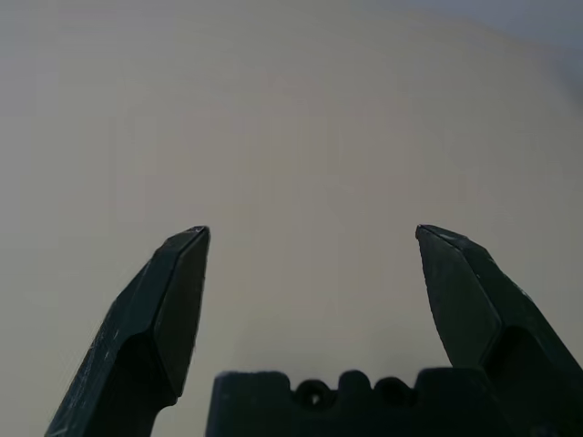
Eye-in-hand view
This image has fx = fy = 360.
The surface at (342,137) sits 39.0 centimeters from the camera.
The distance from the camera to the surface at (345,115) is 41.9 centimeters.
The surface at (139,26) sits 46.6 centimeters from the camera.
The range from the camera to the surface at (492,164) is 40.0 centimeters.
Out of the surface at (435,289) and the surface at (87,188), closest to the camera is the surface at (435,289).
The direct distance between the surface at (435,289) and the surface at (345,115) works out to 34.4 centimeters.
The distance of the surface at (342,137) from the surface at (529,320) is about 33.3 centimeters.
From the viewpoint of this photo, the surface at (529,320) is 7.5 centimeters away.
